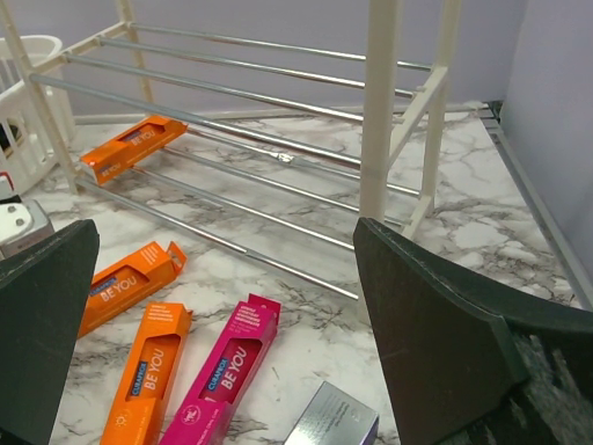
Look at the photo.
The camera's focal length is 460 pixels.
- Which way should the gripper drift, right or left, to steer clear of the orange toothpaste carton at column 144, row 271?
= right
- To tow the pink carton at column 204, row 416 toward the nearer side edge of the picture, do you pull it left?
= yes
